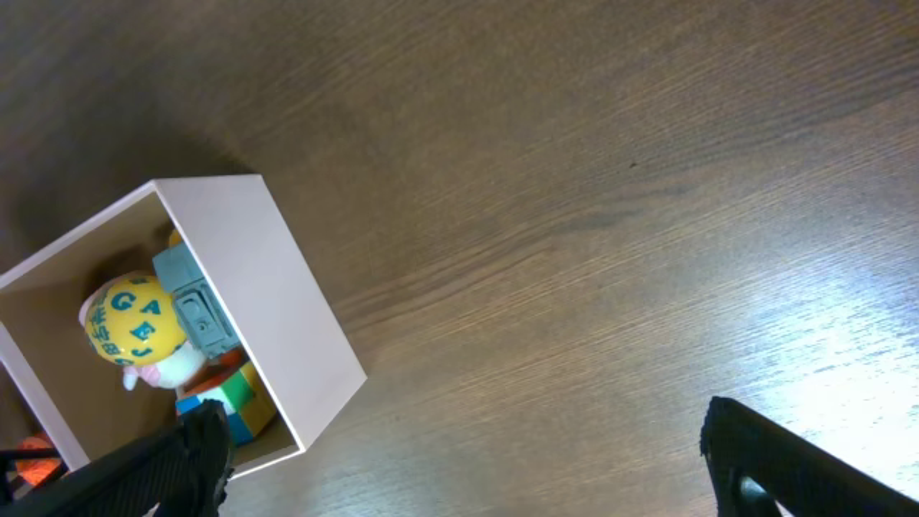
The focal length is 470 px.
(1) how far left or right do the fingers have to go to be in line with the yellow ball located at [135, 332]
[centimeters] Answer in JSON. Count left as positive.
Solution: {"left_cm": 22.2}
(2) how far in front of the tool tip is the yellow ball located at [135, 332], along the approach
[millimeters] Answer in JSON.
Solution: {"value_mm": 195}
